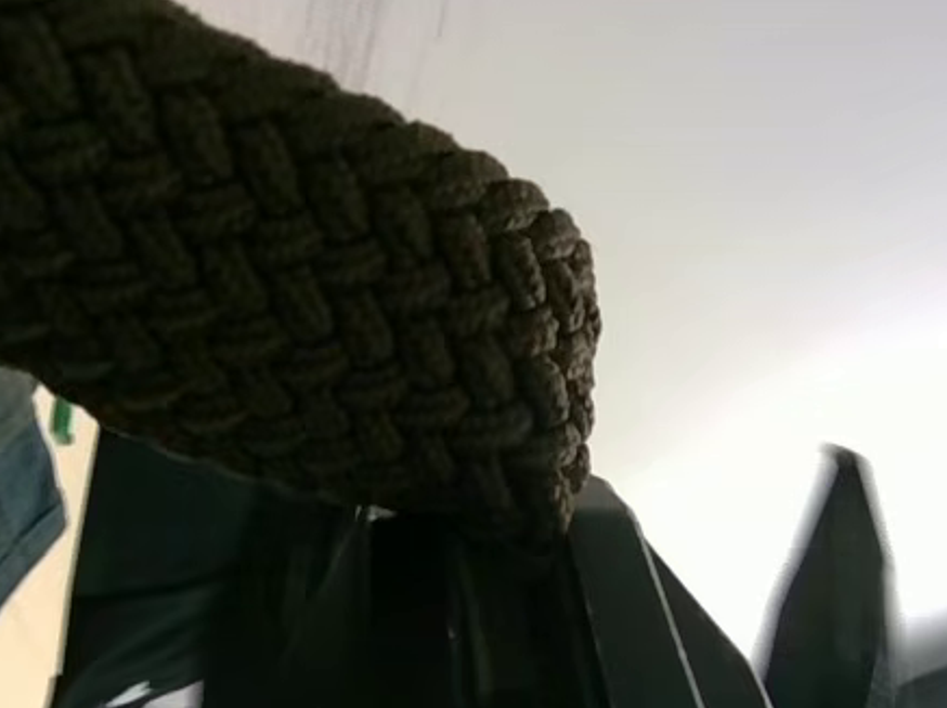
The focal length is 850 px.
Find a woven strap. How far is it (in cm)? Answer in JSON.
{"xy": [14, 154], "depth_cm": 6.2}
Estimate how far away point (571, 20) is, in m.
0.646
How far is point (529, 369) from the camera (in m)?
0.070
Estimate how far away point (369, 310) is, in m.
0.067
